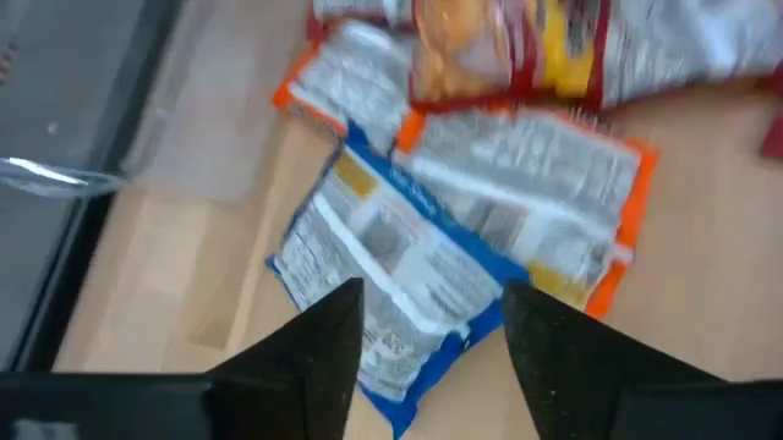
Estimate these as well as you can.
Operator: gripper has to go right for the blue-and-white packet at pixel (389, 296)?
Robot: No.
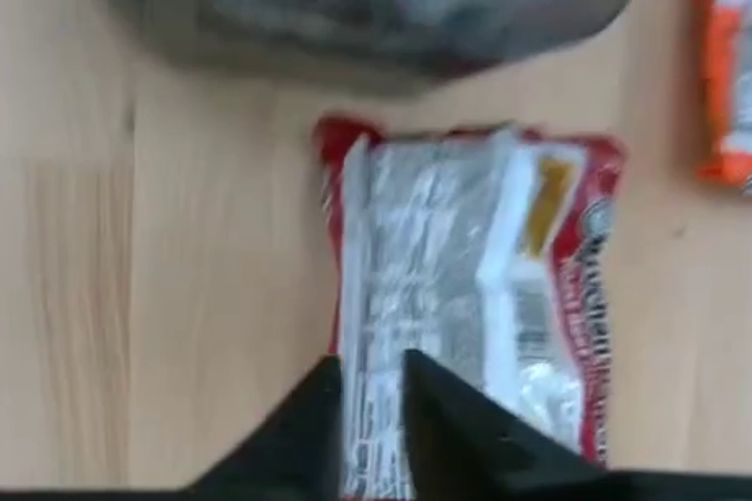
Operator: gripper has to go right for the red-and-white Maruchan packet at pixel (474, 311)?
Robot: Yes.
